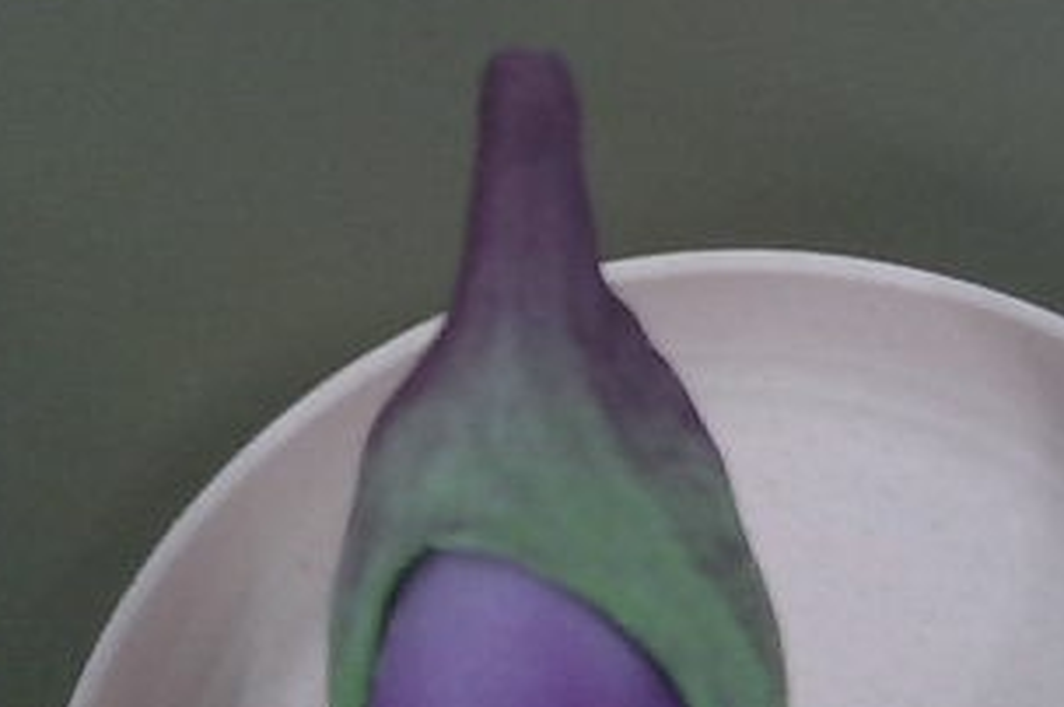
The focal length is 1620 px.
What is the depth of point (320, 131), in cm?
25.6
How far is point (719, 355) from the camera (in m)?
0.232
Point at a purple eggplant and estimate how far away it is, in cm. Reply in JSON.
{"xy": [561, 698], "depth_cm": 13.0}
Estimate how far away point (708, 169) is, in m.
0.249
